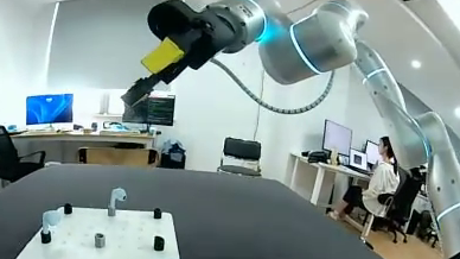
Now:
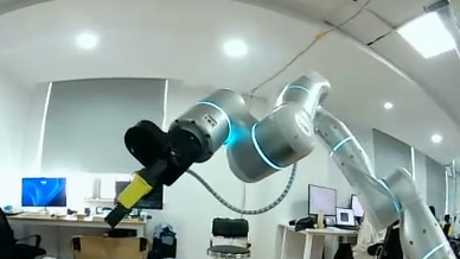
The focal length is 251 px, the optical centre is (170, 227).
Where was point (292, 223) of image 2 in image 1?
[305, 155]
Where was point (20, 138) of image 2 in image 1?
[25, 58]
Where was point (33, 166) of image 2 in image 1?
[39, 85]
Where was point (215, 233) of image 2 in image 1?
[226, 152]
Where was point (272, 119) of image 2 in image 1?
[314, 20]
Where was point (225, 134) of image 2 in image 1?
[260, 29]
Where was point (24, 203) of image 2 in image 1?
[28, 122]
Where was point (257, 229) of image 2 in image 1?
[269, 155]
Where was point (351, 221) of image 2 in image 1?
[364, 165]
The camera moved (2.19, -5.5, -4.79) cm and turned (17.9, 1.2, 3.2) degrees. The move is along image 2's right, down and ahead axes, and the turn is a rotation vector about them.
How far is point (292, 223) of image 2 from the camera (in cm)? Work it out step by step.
Match in image 1: (305, 155)
Lens distortion: too large to triangulate
Depth by eye ~ 251.8 cm
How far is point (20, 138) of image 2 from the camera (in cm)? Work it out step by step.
Match in image 1: (25, 58)
Lens distortion: too large to triangulate
Depth by eye ~ 265.0 cm
